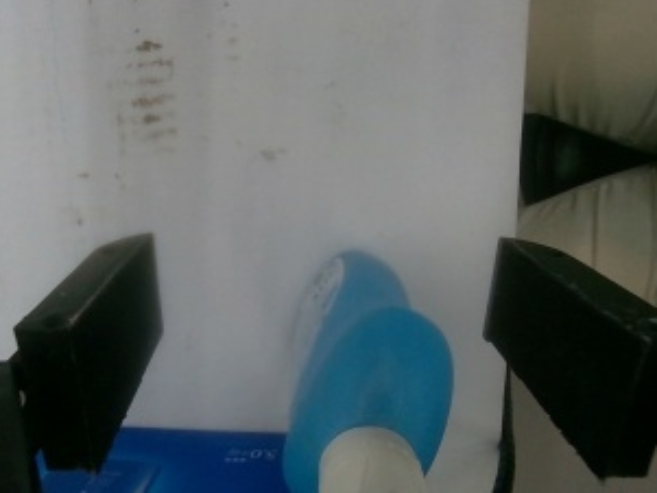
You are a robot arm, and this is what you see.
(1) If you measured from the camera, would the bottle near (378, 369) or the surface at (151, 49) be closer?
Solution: the bottle near (378, 369)
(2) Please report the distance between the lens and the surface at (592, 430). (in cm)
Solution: 8.0 cm
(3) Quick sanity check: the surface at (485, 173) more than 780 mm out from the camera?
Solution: no
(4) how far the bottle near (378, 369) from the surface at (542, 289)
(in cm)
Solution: 8.5 cm
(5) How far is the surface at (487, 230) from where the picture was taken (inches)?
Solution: 12.8 in
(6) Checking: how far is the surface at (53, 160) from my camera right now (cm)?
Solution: 30.1 cm
